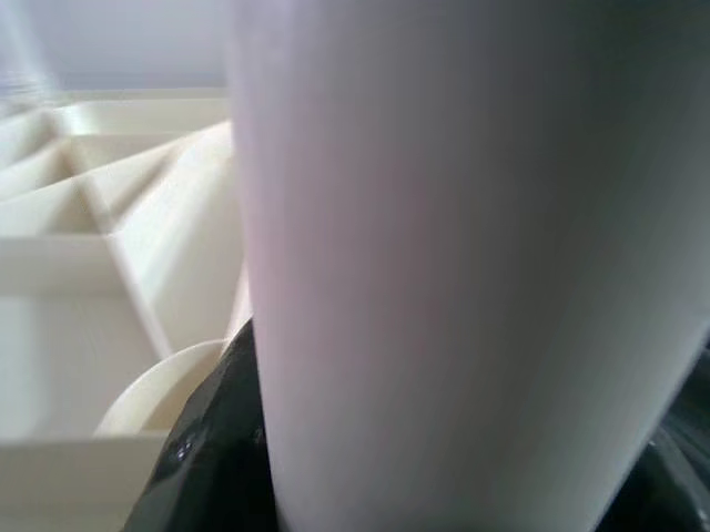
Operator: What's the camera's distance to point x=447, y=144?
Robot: 45 mm
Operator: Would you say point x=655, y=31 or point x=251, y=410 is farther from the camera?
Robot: point x=251, y=410
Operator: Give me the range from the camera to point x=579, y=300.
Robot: 50 mm
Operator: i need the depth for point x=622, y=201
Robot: 46 mm
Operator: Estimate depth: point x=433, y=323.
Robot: 52 mm
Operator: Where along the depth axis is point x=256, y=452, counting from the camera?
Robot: 61 mm
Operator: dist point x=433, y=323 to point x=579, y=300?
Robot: 16 mm
